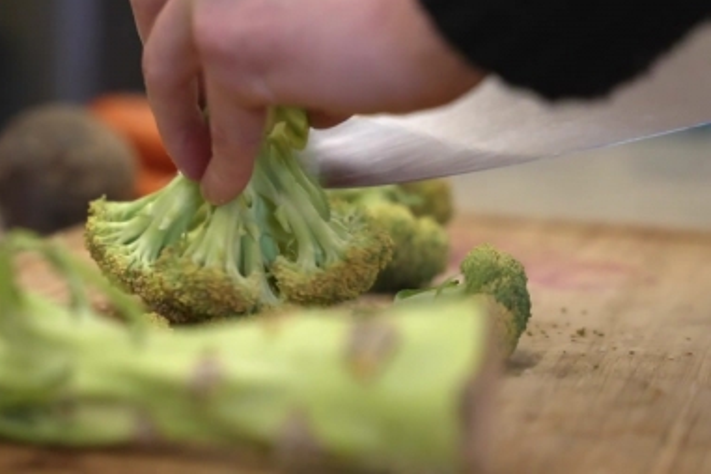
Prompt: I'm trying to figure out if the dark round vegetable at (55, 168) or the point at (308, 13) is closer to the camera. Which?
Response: The point at (308, 13)

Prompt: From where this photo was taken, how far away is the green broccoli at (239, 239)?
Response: 57.4 cm

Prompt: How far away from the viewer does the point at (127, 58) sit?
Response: 108.7 cm

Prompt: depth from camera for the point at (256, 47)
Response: 49.4 cm

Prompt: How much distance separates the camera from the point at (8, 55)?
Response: 103.2 cm

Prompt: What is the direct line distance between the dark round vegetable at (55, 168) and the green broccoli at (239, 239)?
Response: 27.0 cm

